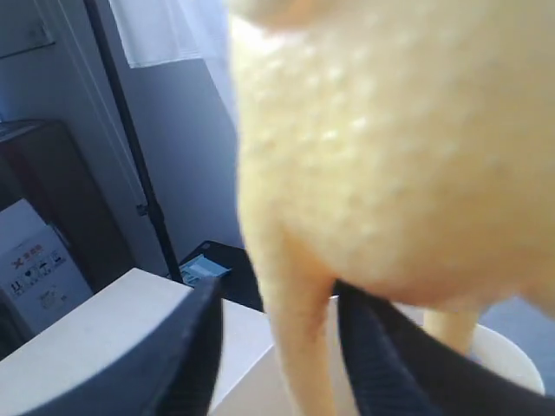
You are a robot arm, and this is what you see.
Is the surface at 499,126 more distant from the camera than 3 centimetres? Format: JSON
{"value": true}
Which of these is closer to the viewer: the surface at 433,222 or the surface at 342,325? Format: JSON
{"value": "surface at 433,222"}
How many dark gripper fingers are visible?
Two fingers
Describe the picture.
A blurry pale yellow object with leg-like parts fills the upper right, with dark gripper fingers below it, a white tabletop, and a grey wall behind.
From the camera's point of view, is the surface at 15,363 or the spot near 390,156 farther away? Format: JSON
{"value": "surface at 15,363"}
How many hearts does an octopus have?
Three hearts
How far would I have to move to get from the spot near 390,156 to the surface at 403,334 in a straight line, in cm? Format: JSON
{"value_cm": 3.6}
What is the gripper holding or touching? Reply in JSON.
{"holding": "pale yellow rounded object with leg-like parts"}
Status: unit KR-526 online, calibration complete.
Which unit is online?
KR-526
